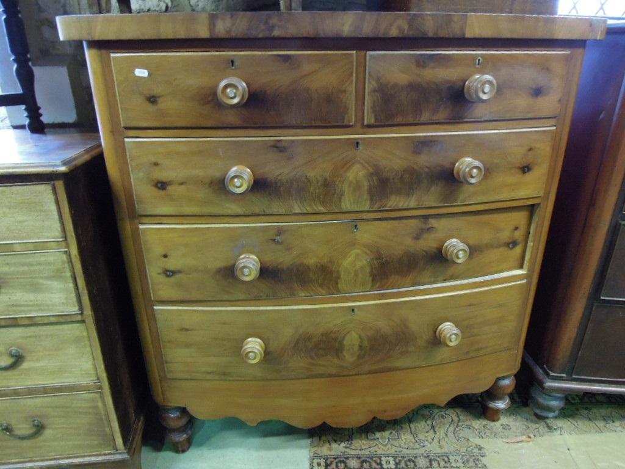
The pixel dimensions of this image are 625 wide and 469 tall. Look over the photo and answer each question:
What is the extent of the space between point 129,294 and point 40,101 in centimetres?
60

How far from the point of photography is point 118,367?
0.90 meters

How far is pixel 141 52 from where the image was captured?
67cm

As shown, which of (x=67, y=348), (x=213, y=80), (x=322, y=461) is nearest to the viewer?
(x=213, y=80)

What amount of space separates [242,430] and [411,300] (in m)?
0.62

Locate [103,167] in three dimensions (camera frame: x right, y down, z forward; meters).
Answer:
(-0.46, -0.15, 0.88)

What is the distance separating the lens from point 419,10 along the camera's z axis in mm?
775

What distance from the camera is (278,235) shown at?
0.79 metres

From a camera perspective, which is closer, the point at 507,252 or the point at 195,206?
the point at 195,206

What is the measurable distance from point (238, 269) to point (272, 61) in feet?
1.27

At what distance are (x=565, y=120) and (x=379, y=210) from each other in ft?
1.39

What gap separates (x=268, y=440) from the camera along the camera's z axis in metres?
1.09

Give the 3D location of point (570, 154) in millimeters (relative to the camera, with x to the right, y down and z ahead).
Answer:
(656, -204, 1019)

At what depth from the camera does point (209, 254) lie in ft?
2.63

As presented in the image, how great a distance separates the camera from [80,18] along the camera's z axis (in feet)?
2.12

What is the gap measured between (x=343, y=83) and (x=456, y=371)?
0.73 m

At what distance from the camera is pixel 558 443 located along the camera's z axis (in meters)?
1.08

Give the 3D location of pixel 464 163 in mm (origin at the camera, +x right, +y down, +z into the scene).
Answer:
(293, -137, 772)

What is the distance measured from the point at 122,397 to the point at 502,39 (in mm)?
1084

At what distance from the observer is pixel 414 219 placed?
83 cm

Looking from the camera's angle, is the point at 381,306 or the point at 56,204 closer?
the point at 56,204

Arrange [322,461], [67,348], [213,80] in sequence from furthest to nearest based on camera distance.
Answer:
[322,461], [67,348], [213,80]

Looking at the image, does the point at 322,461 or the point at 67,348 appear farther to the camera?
the point at 322,461
